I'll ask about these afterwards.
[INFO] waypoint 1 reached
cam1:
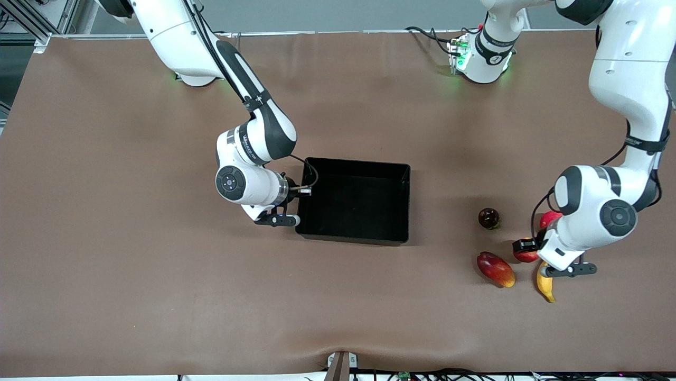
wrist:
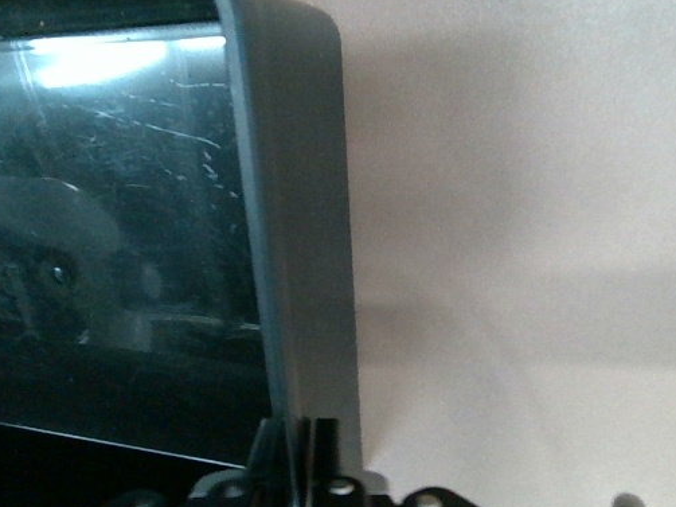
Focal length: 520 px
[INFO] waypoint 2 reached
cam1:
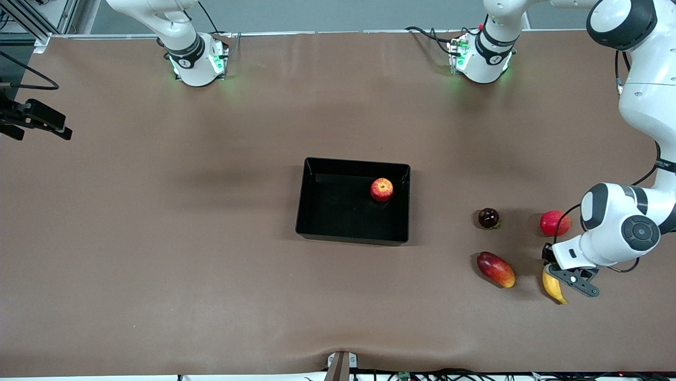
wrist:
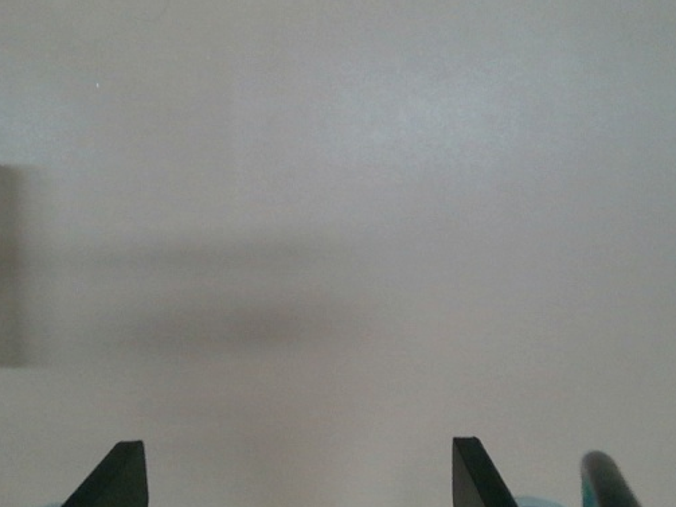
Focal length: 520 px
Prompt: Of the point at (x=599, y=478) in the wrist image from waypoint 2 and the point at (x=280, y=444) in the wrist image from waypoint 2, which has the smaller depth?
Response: the point at (x=599, y=478) in the wrist image from waypoint 2

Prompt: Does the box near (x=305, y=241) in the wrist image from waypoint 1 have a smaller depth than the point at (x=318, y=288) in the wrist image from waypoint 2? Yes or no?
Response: yes

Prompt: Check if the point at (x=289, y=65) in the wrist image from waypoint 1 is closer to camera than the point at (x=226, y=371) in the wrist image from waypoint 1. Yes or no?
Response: yes

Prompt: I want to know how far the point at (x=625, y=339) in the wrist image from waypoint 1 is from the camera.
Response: roughly 0.20 metres

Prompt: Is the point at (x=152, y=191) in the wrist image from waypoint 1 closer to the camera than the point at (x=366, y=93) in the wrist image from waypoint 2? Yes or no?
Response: yes

